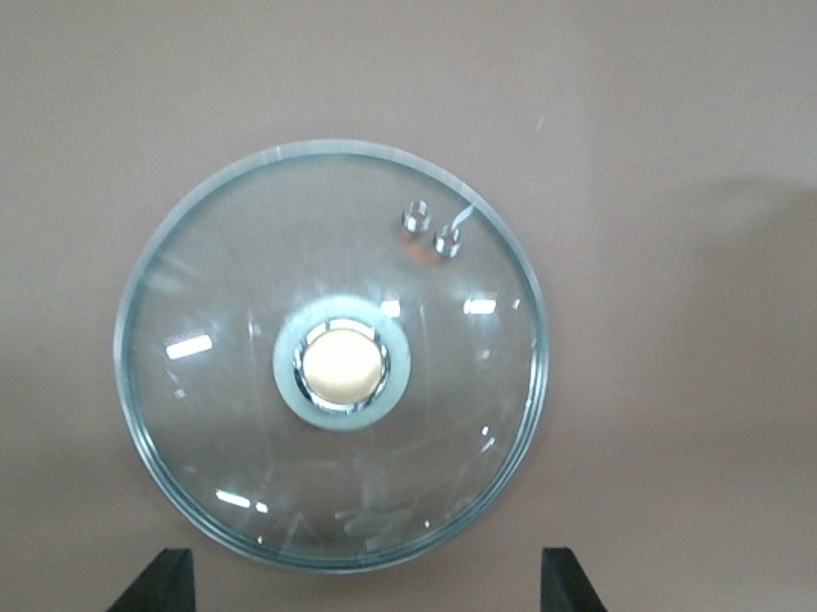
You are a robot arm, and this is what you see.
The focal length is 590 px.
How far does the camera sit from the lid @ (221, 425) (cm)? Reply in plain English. The estimated depth of the lid @ (221, 425) from the camera is 32.6 cm.
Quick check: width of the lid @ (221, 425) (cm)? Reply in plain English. The lid @ (221, 425) has a width of 24.1 cm.
